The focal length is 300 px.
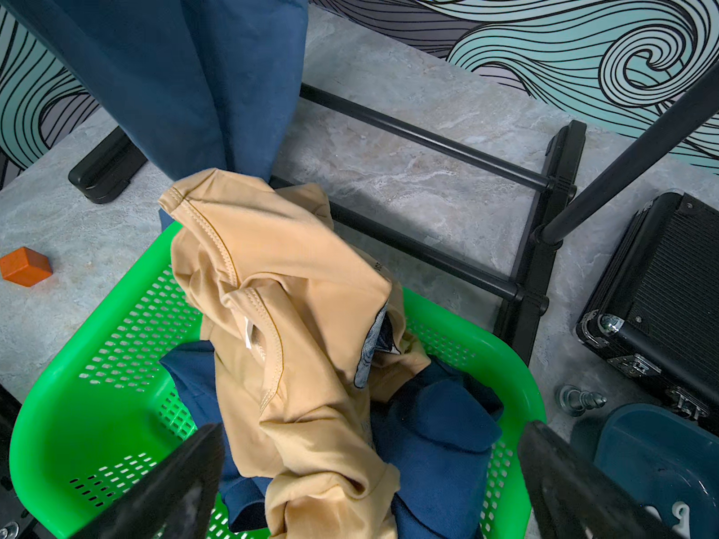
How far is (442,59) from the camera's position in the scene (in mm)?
524

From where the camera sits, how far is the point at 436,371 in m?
0.288

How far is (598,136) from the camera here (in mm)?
455

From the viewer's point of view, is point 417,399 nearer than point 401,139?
Yes

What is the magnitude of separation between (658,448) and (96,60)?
0.577 m

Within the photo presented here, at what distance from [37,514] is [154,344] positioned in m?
0.134

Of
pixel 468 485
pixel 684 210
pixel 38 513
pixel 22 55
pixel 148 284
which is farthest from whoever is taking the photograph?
pixel 22 55

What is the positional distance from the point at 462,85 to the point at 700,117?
370 millimetres

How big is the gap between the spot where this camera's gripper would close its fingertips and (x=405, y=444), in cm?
12.7

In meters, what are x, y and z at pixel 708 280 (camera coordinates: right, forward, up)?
(0.363, 0.306, -0.011)

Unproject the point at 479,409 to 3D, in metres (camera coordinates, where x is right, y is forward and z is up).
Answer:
(0.085, 0.212, -0.092)

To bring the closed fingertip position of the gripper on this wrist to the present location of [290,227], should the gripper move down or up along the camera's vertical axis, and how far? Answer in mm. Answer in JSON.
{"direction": "up", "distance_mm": 77}

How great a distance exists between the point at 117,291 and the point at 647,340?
499mm

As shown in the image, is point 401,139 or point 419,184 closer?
point 419,184

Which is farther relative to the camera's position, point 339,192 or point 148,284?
point 339,192

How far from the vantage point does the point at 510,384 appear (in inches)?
9.96

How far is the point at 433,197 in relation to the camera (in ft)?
1.393

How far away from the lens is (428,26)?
1.714 feet

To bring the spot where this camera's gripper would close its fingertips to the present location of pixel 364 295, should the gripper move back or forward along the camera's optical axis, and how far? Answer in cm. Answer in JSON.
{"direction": "forward", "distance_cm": 9.7}

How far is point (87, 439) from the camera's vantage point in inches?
10.61

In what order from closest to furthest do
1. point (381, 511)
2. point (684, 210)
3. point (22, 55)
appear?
point (381, 511) → point (684, 210) → point (22, 55)

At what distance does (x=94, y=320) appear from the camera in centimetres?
27.0

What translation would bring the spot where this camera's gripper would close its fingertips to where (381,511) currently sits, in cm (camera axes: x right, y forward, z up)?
(0.8, 5.6, -6.2)

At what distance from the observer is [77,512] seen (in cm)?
22.5

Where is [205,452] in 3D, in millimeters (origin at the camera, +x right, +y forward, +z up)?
(-46, 92, -51)

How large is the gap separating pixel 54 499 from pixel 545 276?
47.4cm

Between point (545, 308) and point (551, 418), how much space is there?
0.361ft
